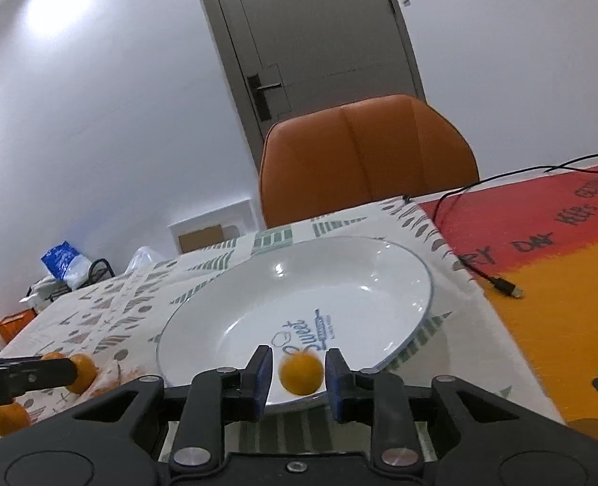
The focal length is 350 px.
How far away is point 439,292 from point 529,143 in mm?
917

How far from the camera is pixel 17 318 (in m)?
1.853

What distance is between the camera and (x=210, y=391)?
79 mm

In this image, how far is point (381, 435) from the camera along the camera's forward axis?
62 mm

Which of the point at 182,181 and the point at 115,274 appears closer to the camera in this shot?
the point at 182,181

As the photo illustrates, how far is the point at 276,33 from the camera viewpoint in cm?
146.5

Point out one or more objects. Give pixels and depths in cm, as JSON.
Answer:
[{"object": "blurred small orange", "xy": [300, 374], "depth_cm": 12.1}, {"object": "red-orange mat", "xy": [572, 298], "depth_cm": 21.2}]

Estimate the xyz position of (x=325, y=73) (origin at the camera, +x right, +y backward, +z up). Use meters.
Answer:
(0.122, -1.533, 0.799)

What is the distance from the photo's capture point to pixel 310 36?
4.822ft

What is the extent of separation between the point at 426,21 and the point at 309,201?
3.627 ft

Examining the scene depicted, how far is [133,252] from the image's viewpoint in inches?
72.25

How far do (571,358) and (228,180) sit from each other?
1674 mm

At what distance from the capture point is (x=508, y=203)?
40.5cm

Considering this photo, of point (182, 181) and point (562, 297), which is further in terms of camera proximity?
point (182, 181)

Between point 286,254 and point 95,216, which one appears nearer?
point 286,254

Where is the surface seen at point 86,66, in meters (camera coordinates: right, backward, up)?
(-1.120, -1.465, 0.967)

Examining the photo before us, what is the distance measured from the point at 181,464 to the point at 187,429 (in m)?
0.011

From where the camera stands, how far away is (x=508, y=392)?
152 mm
